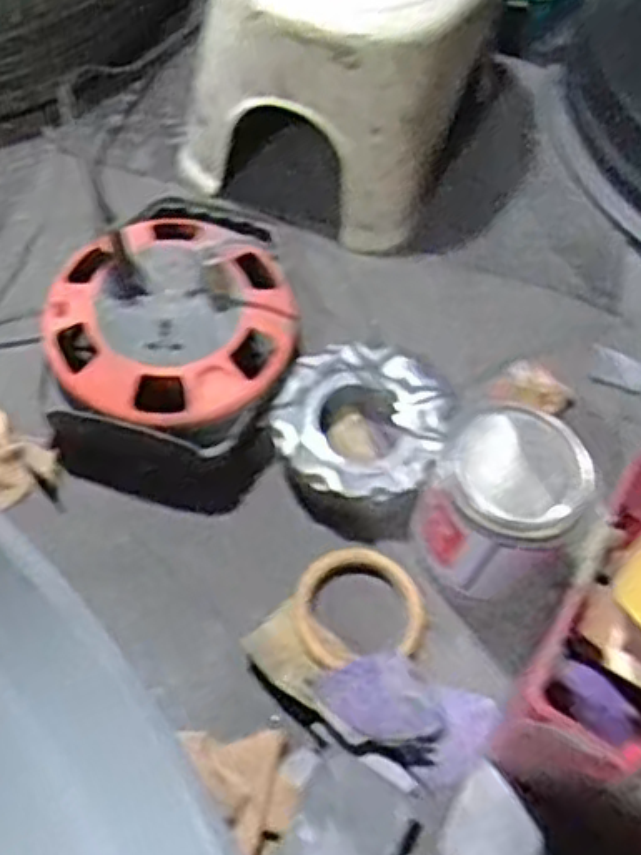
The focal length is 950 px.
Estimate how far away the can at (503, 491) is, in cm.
66.0
